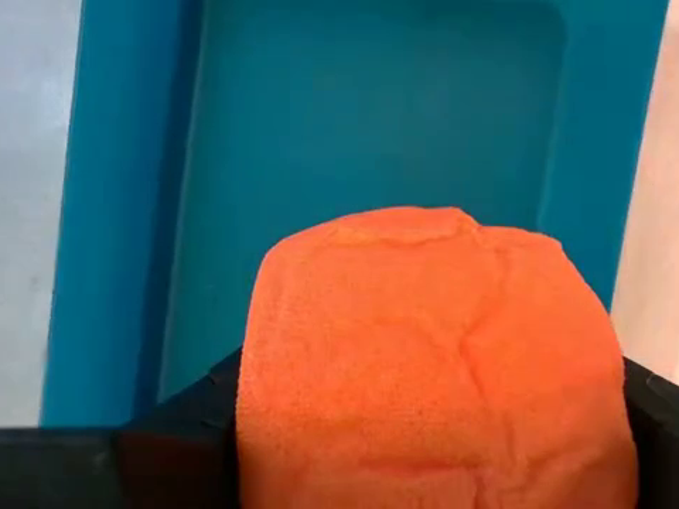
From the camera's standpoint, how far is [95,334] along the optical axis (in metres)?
0.192

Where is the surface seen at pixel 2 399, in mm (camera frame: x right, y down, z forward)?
(-178, 77, 247)

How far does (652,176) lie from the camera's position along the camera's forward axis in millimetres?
188

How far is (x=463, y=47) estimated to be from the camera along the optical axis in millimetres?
196

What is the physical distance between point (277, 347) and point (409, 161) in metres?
0.152

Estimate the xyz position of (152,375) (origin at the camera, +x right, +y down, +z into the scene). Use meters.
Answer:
(-0.090, 0.058, 0.223)

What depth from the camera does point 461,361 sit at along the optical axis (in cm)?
6.1

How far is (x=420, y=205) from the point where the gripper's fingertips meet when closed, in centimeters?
10.5

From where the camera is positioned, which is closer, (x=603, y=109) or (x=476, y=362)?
(x=476, y=362)

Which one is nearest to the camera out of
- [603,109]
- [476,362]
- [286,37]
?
[476,362]

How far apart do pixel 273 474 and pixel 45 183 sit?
23.6 centimetres

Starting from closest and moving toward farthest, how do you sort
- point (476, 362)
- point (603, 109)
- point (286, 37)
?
point (476, 362) → point (603, 109) → point (286, 37)

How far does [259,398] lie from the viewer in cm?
6.3

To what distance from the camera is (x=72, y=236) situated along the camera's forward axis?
0.578ft

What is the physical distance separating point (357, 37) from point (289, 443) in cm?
18.8

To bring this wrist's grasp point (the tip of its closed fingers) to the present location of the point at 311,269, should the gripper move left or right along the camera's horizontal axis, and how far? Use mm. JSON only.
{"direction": "left", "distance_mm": 20}

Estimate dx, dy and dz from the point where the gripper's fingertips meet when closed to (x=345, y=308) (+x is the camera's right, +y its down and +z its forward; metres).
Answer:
(-0.015, -0.012, -0.042)

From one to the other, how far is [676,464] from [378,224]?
50 mm

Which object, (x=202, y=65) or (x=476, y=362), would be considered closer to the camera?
(x=476, y=362)

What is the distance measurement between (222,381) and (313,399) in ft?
0.064

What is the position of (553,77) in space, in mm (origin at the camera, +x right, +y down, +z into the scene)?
(91, -76, 190)

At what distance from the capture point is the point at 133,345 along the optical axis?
0.212 metres

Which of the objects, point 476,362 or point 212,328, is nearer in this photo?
point 476,362

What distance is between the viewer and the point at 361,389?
61 millimetres

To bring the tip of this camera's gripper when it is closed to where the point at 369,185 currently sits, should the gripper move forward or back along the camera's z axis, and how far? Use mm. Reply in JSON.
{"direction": "forward", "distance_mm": 97}

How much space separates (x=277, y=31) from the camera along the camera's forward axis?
20.9 cm

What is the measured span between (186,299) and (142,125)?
81 mm
